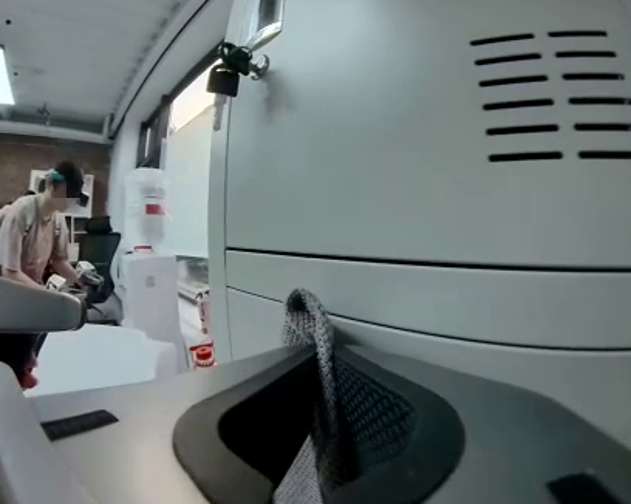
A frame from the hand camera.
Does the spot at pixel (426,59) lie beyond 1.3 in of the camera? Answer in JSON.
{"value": true}
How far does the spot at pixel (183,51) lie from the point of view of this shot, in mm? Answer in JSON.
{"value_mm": 1613}
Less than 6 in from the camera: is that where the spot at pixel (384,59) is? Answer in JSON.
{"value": true}
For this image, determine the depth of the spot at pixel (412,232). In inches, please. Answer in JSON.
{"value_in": 3.7}
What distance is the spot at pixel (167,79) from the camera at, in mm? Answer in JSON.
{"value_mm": 1997}
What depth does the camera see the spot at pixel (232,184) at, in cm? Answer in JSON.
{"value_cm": 17.1}
